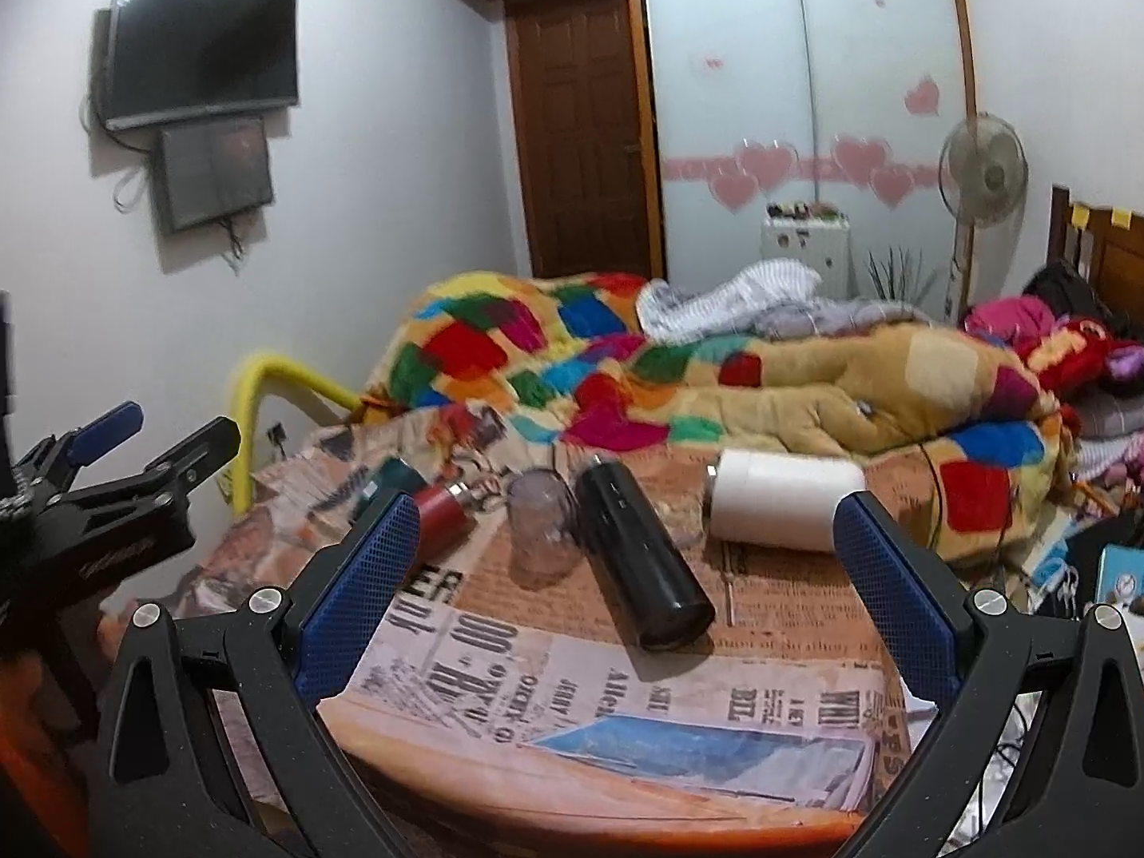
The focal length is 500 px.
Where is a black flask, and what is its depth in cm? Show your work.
Position in the image: (621, 534)
Edge pixels: (605, 572), (668, 534)
Size in pixels = √((668 − 605)² + (572 − 534)²) = 74 px
Real size ≈ 5.9 cm
Depth = focal length × real size / size in pixels = 500 × 5.9 / 74 = 39.9 cm
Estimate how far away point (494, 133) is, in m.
2.731
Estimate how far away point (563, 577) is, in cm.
42.0
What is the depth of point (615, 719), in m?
0.289
